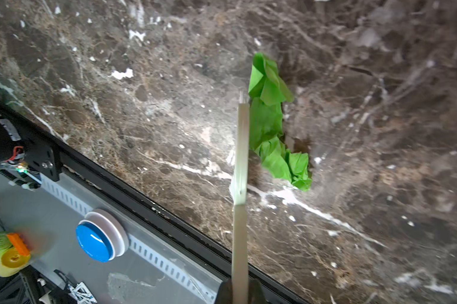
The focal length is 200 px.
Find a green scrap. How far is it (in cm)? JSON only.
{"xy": [286, 165], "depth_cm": 17.9}
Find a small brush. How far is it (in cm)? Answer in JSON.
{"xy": [241, 238], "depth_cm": 10.0}
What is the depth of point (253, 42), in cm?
16.4
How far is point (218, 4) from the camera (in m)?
0.162
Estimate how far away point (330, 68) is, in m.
0.152
